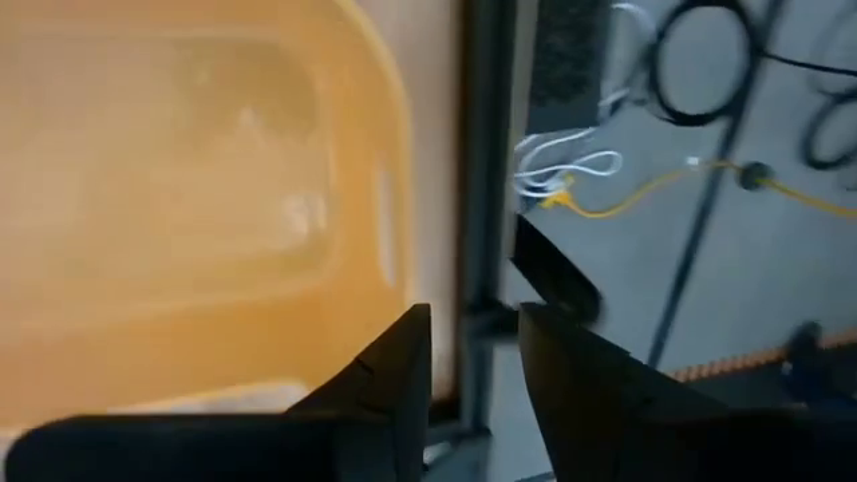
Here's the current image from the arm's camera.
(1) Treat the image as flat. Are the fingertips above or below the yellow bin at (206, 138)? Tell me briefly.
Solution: The fingertips appear below the yellow bin at (206, 138) in the image.
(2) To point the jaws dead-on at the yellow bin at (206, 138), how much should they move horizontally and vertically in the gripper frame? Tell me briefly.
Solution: Move 9.3 cm left and 3.7 cm up.
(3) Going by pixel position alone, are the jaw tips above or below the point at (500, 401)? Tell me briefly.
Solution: In the picture, the jaw tips are above the point at (500, 401).
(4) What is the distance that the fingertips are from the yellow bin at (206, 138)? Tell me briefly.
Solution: My estimate: 12.1 cm.
